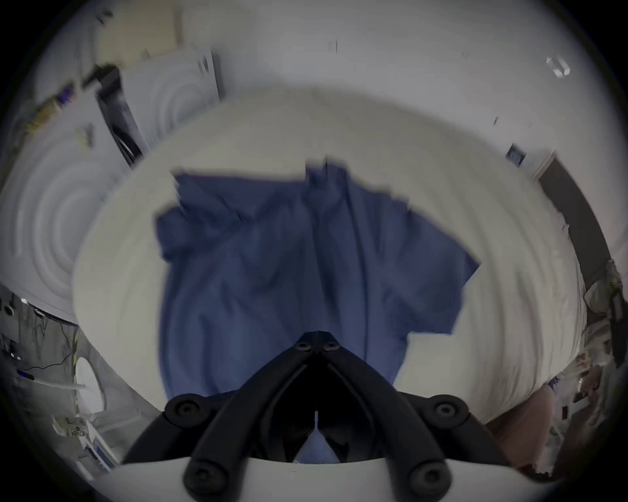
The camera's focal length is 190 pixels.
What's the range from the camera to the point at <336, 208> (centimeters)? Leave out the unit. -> 25.7
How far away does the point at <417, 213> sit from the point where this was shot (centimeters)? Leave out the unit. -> 26.5
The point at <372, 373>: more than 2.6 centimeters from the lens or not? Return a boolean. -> True
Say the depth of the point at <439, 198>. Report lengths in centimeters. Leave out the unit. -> 29.1
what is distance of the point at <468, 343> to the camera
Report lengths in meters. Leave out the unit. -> 0.180
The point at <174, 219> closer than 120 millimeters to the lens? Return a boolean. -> False
